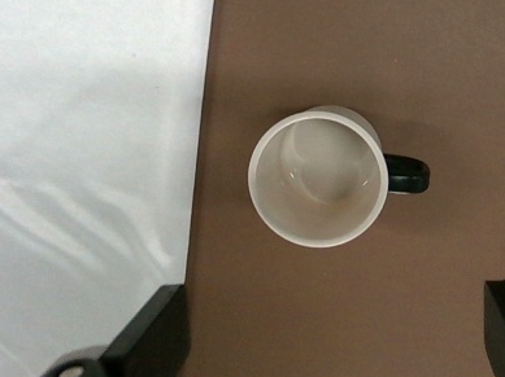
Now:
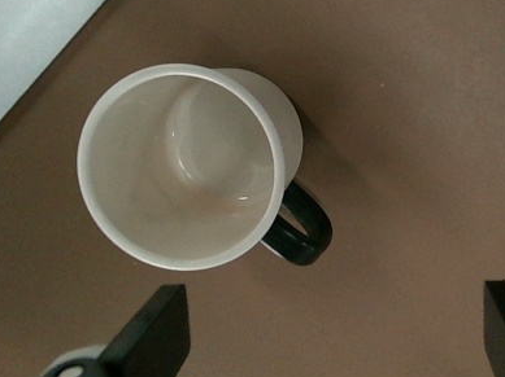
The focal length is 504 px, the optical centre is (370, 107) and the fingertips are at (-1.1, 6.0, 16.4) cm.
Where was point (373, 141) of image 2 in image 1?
[414, 97]
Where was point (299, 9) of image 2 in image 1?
[315, 50]
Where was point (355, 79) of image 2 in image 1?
[377, 67]
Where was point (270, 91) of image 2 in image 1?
[334, 108]
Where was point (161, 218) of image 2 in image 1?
[324, 223]
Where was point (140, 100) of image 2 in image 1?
[266, 162]
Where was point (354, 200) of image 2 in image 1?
[428, 141]
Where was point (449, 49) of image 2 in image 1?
[420, 10]
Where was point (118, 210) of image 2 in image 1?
[299, 230]
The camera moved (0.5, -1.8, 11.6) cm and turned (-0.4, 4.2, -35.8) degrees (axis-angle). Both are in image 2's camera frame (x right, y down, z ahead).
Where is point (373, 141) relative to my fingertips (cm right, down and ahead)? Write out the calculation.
Match in image 1: (414, 97)
Lens distortion: small
Corrected for the turn = (414, 97) rotated by (0.4, -4.2, 35.8) degrees = (378, 110)
Disparity in y = 110 - 141 = -31 px
Pixels from centre = 110 - 107 = 3 px
Depth = (focal length × move down - pixels from centre × move ahead) / disparity = (504 × (-1.8) - 3 × 11.6) / (-31) = (-907.2 - 34.8) / (-31) = -942 / (-31) = 30.4 cm
Right of the camera = (x - centre x) × depth / focal length = (373 - 370) × 30.4 / 504 = 0.2 cm
Down from the camera = (y - centre y) × depth / focal length = (141 - 107) × 30.4 / 504 = 2.1 cm
Offset = (right, down, depth) - fingertips = (0.2, 2.1, 30.4) - (-1.1, 6.0, 16.4) = (1.3, -3.9, 14.0) cm
If I closed now, would that point be between the fingertips? no
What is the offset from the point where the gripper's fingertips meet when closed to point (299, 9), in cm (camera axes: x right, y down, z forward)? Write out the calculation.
Match in image 1: (315, 50)
Lens distortion: small
Corrected for the turn = (315, 50) rotated by (0.4, -4.2, 35.8) degrees = (325, 13)
Disparity in x = 325 - 299 = 26 px
Pixels from centre = 325 - 370 = -45 px
Depth = (focal length × move right - pixels from centre × move ahead) / disparity = (504 × 0.5 - (-45) × 11.6) / 26 = (252 - (-522)) / 26 = 774 / 26 = 29.8 cm
Right of the camera = (x - centre x) × depth / focal length = (299 - 370) × 29.8 / 504 = -4.2 cm
Down from the camera = (y - centre y) × depth / focal length = (9 - 107) × 29.8 / 504 = -5.8 cm
Offset = (right, down, depth) - fingertips = (-4.2, -5.8, 29.8) - (-1.1, 6.0, 16.4) = (-3.1, -11.8, 13.4) cm
If I closed now, would that point be between the fingertips? no
